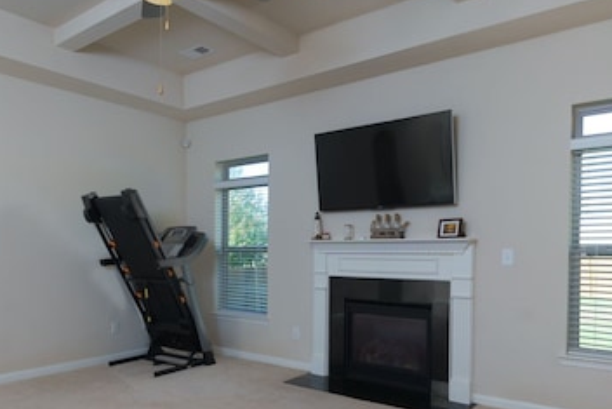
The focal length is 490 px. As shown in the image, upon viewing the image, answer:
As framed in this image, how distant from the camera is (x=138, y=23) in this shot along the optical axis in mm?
4365

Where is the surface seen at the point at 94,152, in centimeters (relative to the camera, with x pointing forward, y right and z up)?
(506, -227, 55)

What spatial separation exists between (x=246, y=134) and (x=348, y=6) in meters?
1.84

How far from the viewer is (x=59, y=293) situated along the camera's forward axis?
181 inches

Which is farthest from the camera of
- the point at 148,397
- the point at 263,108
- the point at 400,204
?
the point at 263,108

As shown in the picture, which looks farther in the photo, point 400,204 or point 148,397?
point 400,204

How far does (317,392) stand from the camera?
162 inches

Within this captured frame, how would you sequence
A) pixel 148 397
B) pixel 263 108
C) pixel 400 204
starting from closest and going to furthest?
pixel 148 397 → pixel 400 204 → pixel 263 108

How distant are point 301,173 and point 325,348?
1.79m

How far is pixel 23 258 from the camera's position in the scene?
4329mm

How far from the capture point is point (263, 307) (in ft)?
17.7

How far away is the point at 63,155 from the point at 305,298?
286cm

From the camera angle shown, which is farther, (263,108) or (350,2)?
(263,108)

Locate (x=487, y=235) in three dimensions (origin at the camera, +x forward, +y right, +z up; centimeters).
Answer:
(412, 143, -28)

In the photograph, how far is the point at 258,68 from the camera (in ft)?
16.6

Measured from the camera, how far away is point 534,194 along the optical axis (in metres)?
3.96

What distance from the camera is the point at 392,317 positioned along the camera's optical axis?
4467 millimetres

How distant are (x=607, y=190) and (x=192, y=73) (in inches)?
161

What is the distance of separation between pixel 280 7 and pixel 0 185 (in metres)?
2.94

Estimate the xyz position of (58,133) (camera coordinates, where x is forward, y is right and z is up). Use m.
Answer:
(4.75, -2.50, 0.71)

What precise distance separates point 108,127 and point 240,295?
7.81 ft

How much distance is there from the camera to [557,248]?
12.6 ft

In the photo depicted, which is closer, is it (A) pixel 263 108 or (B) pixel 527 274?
(B) pixel 527 274
